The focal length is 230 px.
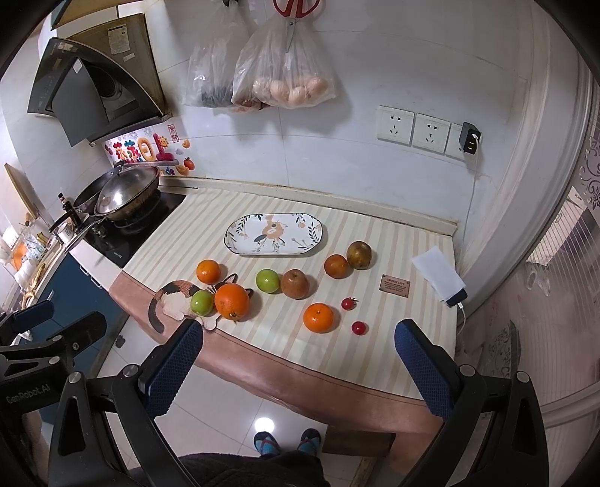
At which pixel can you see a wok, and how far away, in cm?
[127,195], 64.7 cm

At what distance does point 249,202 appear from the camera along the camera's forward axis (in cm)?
78.1

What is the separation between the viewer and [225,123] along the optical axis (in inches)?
24.59

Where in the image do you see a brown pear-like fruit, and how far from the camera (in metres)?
(294,283), 0.487 metres

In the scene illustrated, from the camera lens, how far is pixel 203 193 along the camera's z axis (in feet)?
2.814

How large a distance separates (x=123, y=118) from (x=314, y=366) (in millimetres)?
1066

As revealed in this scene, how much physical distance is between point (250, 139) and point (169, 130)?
0.385m

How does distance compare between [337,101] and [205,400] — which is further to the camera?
[205,400]

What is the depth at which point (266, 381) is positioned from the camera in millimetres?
406

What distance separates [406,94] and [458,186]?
0.277 meters

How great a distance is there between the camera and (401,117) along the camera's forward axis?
431 millimetres

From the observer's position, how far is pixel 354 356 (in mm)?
425

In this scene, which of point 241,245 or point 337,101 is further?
point 241,245

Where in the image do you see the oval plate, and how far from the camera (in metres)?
(240,245), 0.637 metres

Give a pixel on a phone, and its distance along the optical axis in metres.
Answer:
(455, 297), 0.463 metres

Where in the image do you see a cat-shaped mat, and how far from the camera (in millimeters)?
[171, 299], 546 millimeters

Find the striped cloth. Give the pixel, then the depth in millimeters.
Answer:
(337,359), 424 millimeters

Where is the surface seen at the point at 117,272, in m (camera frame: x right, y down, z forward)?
(-0.628, 0.062, 0.630)

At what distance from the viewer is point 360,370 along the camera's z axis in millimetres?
404

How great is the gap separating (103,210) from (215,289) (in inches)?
22.09

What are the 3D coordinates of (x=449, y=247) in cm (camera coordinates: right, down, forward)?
(44.7, -2.1, 57.7)

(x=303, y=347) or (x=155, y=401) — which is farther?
(x=303, y=347)

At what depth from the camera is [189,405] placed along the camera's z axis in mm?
990
